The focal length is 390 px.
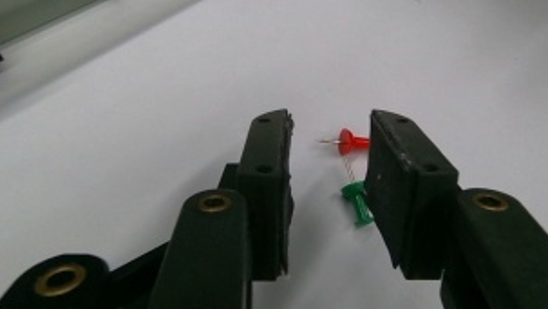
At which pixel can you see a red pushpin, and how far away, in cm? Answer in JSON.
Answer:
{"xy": [351, 143], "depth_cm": 13.5}

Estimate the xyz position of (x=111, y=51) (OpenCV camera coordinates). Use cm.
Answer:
(-5.8, -3.7, 14.5)

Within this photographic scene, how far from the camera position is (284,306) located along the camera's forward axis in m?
0.111

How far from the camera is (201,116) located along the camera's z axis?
0.137 meters

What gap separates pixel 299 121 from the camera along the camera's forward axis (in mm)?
142

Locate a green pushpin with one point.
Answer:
(359,203)

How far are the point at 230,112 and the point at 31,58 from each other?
0.228 ft

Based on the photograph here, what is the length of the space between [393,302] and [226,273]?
0.077 m

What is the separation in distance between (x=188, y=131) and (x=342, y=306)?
74 millimetres

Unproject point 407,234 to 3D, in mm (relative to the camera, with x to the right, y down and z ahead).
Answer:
(27, 16, 78)

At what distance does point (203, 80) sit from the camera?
0.144 meters

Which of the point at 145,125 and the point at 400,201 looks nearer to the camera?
the point at 400,201

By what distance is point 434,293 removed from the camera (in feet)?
0.389

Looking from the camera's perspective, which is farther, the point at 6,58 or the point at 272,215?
the point at 6,58

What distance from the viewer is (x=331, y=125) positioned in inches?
5.64

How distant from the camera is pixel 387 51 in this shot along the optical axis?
16.7 cm

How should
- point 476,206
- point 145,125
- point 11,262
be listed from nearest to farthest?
point 476,206 → point 11,262 → point 145,125

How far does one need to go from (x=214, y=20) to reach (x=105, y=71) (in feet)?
0.154

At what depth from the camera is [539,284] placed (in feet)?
0.168
